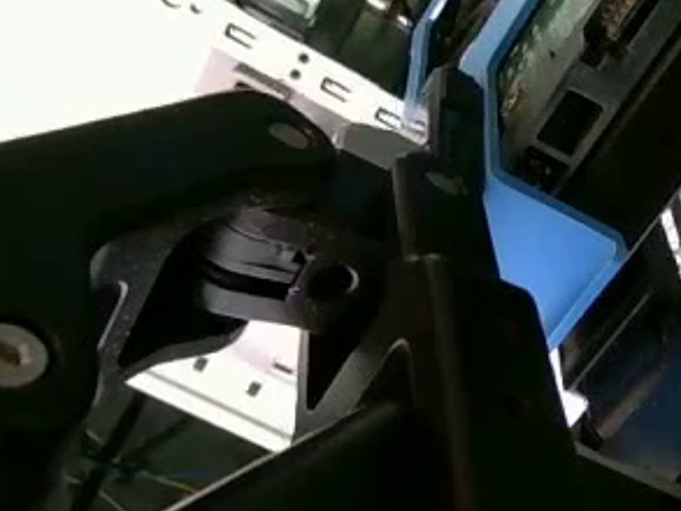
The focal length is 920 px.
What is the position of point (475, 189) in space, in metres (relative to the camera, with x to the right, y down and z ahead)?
(0.018, -0.009, 0.122)

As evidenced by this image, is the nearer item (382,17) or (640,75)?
(640,75)

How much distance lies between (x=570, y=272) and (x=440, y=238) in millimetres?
36

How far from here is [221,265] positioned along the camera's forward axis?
109 mm

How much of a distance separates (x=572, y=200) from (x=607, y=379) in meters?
0.03

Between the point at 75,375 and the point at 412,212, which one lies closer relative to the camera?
the point at 75,375

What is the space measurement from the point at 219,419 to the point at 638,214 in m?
0.56

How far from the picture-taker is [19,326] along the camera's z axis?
0.250 ft

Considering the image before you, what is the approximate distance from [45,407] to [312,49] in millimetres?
270

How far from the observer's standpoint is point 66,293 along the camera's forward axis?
0.08 metres

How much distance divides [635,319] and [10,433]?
92 mm

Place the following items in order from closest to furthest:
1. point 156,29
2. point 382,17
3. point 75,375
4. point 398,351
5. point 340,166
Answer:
point 75,375
point 398,351
point 340,166
point 382,17
point 156,29

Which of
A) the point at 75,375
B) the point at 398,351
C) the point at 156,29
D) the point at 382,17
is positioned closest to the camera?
the point at 75,375

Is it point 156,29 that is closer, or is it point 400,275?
point 400,275

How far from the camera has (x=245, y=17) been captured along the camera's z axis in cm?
32.4

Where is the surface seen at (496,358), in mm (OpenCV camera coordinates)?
(15, 10, 87)

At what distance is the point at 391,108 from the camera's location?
33.2cm

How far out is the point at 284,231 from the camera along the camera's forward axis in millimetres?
108

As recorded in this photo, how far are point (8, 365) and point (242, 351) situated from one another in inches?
21.49

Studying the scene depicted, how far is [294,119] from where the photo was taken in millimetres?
114

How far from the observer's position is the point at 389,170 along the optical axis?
122mm

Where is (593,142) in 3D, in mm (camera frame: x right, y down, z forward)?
(37, -17, 132)

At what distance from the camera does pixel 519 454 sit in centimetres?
7.8
